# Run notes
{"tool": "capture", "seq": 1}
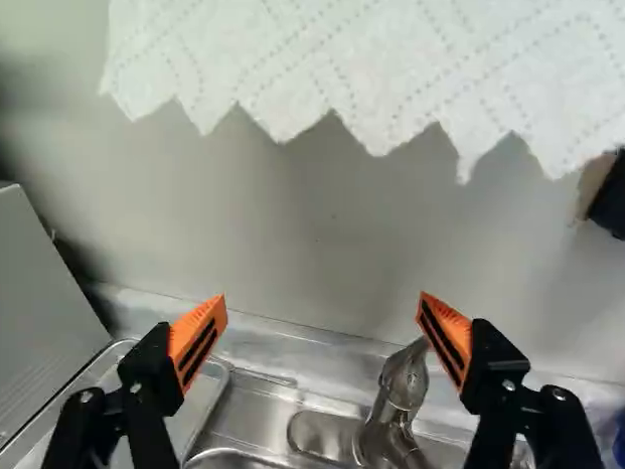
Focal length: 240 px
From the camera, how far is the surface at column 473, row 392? I'd estimate 4.3 in.
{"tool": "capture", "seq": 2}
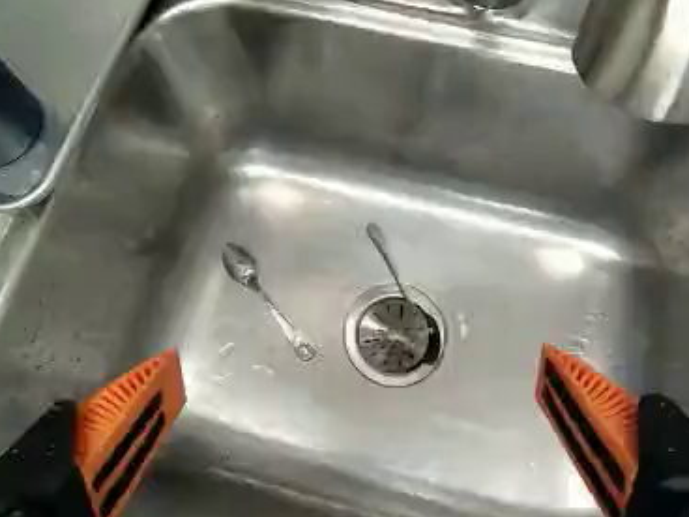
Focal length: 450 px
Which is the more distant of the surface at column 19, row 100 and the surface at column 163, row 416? The surface at column 19, row 100 is deeper.
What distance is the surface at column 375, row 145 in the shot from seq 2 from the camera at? Looks like 19.3 in.
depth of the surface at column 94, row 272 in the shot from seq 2 About 15.0 in from the camera.
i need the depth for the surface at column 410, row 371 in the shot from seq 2 About 19.1 in from the camera.
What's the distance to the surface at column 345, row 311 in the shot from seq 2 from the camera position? 19.8 in from the camera.
